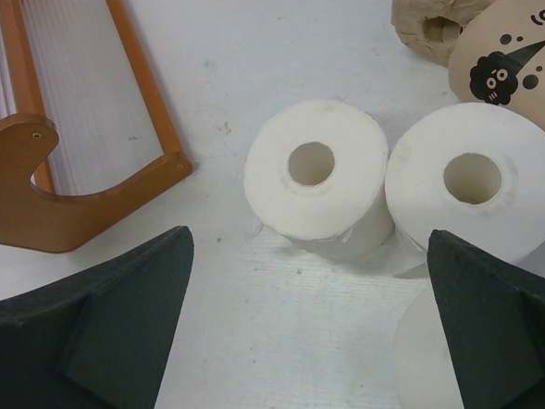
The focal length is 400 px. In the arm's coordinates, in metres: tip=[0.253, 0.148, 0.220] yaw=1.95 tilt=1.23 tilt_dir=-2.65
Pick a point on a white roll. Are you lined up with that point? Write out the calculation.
White roll: pixel (318, 152)
Spot straight below the gripper: (387, 287)
Gap right in the image ≈ -0.034 m
Gap up in the image ≈ 0.091 m
Image right, in the arm's axes = (cos(yaw), sin(yaw)) = (cos(1.95), sin(1.95)) = (-0.370, 0.929)
Image up, in the arm's axes = (-sin(yaw), cos(yaw)) = (-0.929, -0.370)
Move = gap right × image right + gap up × image up = -0.034 × (-0.370, 0.929) + 0.091 × (-0.929, -0.370) = (-0.072, -0.065) m
Goal = tip + move = (0.253, 0.148) + (-0.072, -0.065) = (0.181, 0.083) m
Distance to move = √((-0.072)² + (-0.065)²) = 0.097 m
Lined up (within 0.02 m)? 0.097 ≥ 0.02, so no
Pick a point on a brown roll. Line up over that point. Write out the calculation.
Brown roll: pixel (539, 62)
Spot straight below the gripper: (387, 287)
Gap right in the image ≈ 0.124 m
Gap up in the image ≈ 0.135 m
Image right, in the arm's axes = (cos(yaw), sin(yaw)) = (cos(1.95), sin(1.95)) = (-0.370, 0.929)
Image up, in the arm's axes = (-sin(yaw), cos(yaw)) = (-0.929, -0.370)
Move = gap right × image right + gap up × image up = 0.124 × (-0.370, 0.929) + 0.135 × (-0.929, -0.370) = (-0.171, 0.065) m
Goal = tip + move = (0.253, 0.148) + (-0.171, 0.065) = (0.082, 0.213) m
Distance to move = √((-0.171)² + 0.065²) = 0.183 m
Lined up to begin with (within 0.02 m)? 0.183 ≥ 0.02, so no
